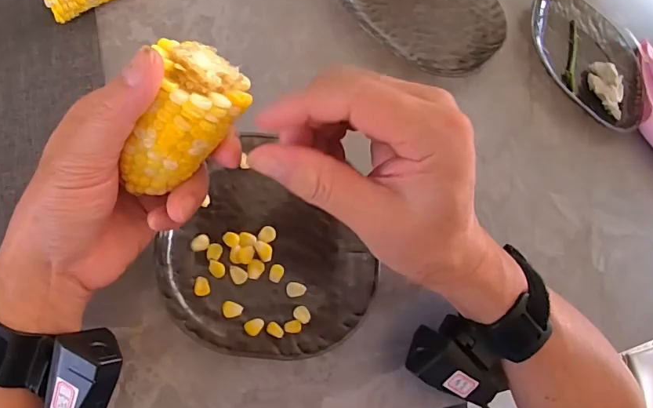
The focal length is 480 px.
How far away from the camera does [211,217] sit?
0.32 metres

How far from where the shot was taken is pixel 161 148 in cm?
21.3

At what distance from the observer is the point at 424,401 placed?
0.32m

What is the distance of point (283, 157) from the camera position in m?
0.21

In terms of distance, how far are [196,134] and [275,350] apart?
15.4 centimetres

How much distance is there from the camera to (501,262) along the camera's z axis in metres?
0.26

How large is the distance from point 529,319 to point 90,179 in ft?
0.81

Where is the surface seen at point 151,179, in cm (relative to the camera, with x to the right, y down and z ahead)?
(-8.4, -1.3, 22.4)

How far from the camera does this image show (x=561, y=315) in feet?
0.91

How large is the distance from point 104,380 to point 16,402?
6.4 centimetres

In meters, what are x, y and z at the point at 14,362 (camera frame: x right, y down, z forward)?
(-0.162, 0.082, 0.206)

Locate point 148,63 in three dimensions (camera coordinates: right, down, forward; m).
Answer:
(-0.070, -0.061, 0.186)

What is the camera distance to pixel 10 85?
32.2 cm

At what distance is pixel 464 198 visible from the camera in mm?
218

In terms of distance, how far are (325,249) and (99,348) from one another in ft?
0.55

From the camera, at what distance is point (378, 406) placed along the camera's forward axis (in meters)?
0.31
